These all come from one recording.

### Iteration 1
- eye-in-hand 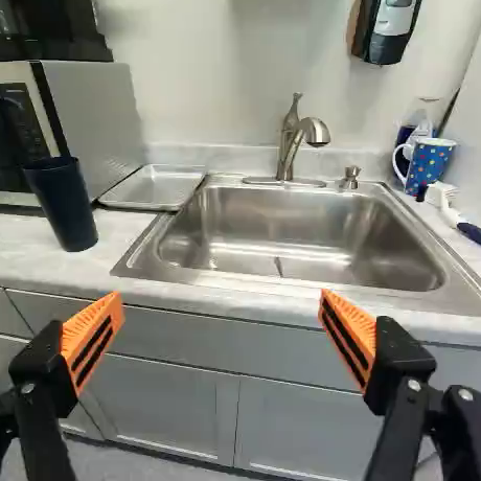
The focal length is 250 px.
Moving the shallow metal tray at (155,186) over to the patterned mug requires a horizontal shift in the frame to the right.

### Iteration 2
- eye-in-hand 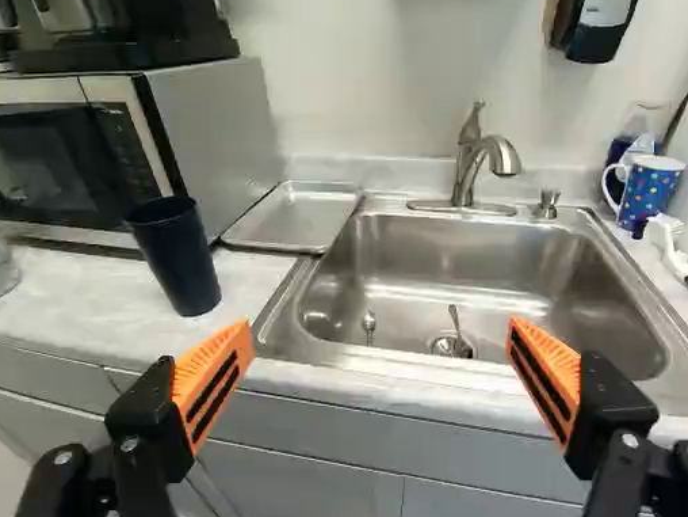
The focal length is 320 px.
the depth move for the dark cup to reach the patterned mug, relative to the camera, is farther
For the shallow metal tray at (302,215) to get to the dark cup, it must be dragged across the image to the left.
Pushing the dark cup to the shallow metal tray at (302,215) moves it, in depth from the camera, farther
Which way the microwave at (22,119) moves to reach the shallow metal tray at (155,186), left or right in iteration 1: right.
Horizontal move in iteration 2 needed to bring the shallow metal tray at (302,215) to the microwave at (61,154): left.
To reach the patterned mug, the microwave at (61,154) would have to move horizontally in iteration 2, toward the right.
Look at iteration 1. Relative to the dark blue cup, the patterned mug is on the right in the image.
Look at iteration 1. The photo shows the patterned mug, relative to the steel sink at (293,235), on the right.
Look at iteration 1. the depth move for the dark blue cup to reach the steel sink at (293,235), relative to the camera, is farther
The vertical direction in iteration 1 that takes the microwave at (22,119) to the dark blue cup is down.
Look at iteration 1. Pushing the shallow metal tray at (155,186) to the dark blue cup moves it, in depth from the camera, closer
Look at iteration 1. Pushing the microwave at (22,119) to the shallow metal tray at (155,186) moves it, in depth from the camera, farther
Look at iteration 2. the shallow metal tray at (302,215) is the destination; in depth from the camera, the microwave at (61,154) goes farther
